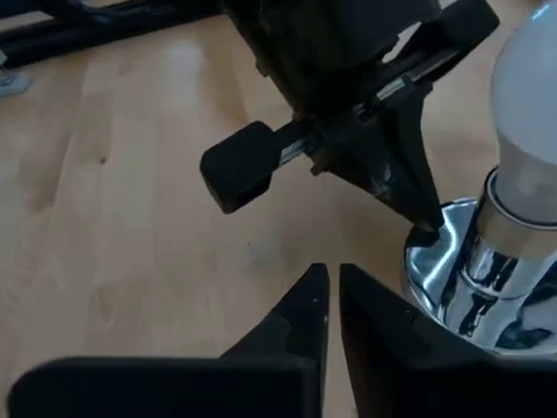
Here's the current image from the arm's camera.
[request] how far away is the surface at 175,228 from the camera in this shot
[reply] 10.8 inches.
[request] Which one is closer up, the surface at 96,273 or the surface at 215,40?
[reply] The surface at 96,273.
[request] What distance is the surface at 470,125 from the camera at?
[reply] 11.3 inches.
[request] Is the surface at 93,57 more than 7.6 inches from where the picture was taken? Return a boolean.
[reply] True
[request] Report the depth value at the surface at 255,278.
[reply] 9.3 inches.
[request] Guess how far the surface at 31,220 is from the lens.
[reply] 12.1 inches.
[request] Calculate the distance from the surface at 470,125 to the surface at 175,228.
[reply] 9.4 inches.
